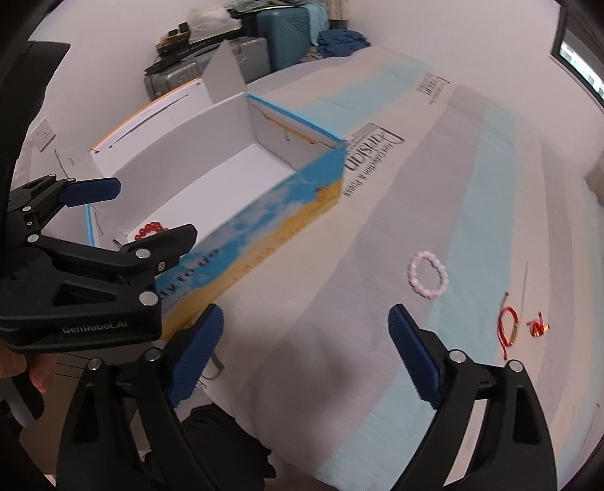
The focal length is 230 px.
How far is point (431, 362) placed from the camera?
0.234 ft

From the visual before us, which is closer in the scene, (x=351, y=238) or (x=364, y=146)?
(x=351, y=238)

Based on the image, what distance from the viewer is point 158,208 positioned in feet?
1.205

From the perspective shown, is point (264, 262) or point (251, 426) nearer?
point (251, 426)

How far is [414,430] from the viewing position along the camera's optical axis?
0.208 metres

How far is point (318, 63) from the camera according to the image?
726 millimetres

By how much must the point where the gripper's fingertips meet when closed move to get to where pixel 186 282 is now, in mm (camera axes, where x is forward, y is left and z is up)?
(91, 130, -2)

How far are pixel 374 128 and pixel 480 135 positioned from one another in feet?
1.306

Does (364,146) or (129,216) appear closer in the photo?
(129,216)

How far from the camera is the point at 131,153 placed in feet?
1.348

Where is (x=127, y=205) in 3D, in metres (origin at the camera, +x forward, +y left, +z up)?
(0.311, 0.316, 0.071)

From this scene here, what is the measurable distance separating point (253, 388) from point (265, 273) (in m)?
0.151

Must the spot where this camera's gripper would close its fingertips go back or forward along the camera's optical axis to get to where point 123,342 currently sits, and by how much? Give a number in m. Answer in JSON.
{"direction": "back", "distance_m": 0.071}

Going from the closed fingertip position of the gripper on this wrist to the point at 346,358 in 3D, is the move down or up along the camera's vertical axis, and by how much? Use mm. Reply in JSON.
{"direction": "down", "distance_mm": 101}

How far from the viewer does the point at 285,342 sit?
0.871 ft

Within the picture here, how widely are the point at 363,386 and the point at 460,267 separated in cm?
23.6

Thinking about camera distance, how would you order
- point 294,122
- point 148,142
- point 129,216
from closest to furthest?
point 294,122 → point 129,216 → point 148,142

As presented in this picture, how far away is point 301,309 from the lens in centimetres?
28.6

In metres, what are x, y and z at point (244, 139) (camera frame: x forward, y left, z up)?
(0.413, 0.125, 0.211)

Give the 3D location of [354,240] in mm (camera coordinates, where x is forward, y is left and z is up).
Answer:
(335, -67, 9)

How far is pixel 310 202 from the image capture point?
0.992 feet

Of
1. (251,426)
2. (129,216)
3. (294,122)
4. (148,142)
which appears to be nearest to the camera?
(251,426)

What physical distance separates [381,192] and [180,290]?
34.2cm

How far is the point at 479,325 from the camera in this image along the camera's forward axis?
267mm

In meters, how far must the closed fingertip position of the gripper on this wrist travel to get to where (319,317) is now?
0.162

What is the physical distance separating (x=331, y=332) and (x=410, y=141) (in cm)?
46.3

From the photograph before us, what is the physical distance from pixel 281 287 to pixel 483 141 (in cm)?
72.7
